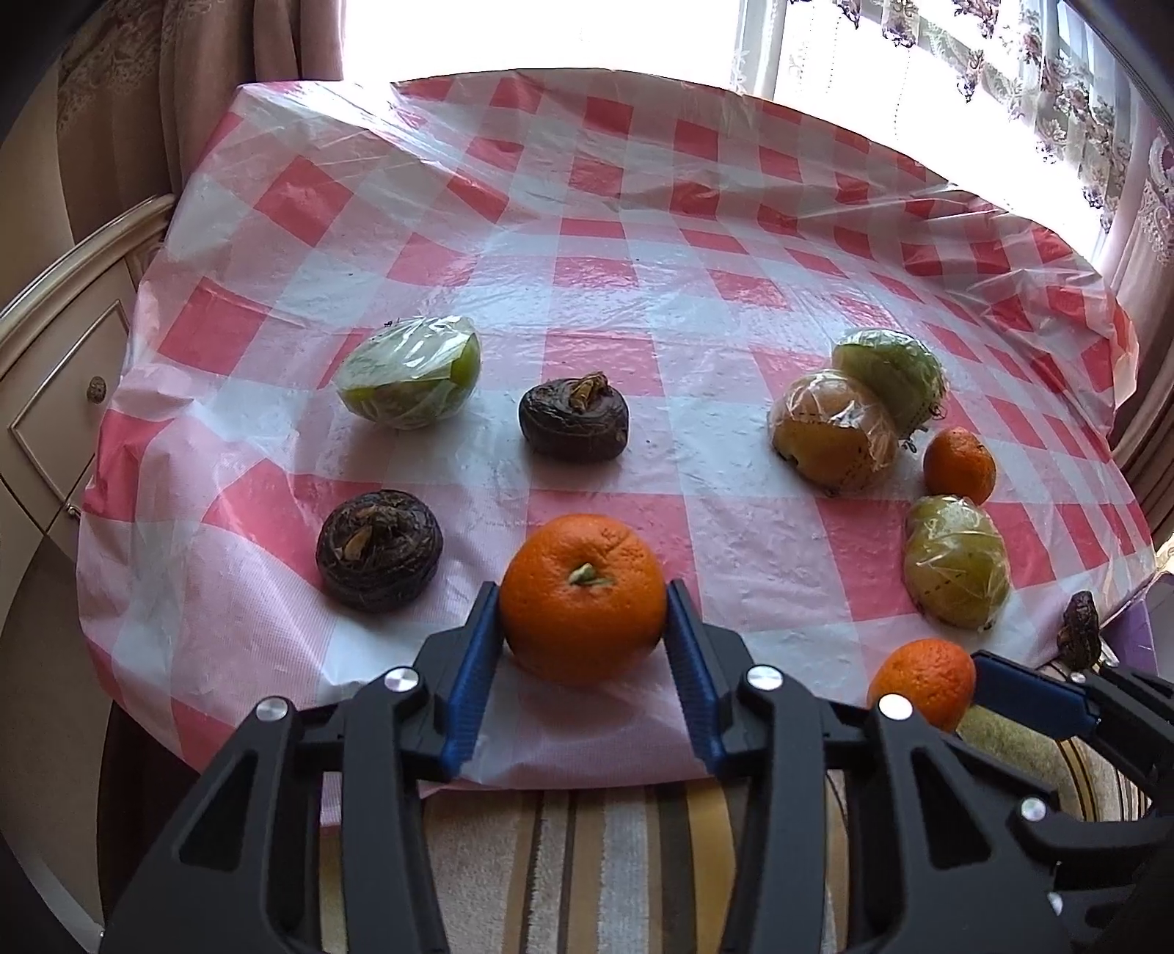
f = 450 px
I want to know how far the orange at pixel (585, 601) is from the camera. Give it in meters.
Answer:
about 0.097 meters
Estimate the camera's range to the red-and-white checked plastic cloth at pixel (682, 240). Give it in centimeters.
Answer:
about 35.8 centimeters
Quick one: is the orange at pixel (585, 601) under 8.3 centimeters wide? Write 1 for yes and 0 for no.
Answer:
1
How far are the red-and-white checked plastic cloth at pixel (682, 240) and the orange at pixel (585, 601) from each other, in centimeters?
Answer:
about 36.8 centimeters
